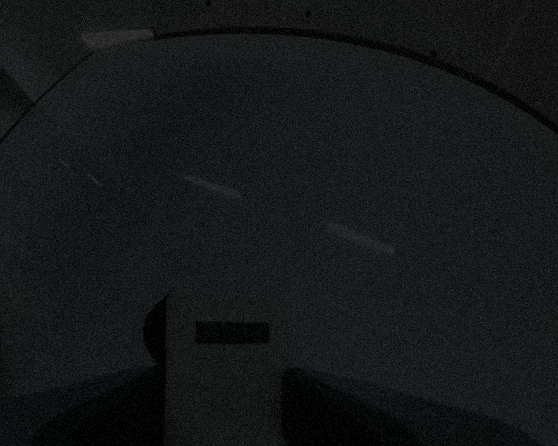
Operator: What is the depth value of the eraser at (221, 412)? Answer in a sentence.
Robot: I'd estimate 2.7 inches.
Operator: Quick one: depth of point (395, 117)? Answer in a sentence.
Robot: The depth is 8.0 inches.
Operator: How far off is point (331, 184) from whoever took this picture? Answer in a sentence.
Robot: It's 6.6 inches away.
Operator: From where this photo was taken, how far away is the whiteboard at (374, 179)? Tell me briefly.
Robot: 6.6 inches.
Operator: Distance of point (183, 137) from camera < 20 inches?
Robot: yes
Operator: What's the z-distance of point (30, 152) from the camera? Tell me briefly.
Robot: 9.3 inches or so.
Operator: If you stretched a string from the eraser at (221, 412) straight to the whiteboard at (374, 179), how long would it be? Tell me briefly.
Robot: approx 6.5 inches
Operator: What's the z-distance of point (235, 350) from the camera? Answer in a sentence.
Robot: Point (235, 350) sits about 3.1 inches away.
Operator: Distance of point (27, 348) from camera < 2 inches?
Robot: no
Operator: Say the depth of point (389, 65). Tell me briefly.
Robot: Maybe 9.9 inches.
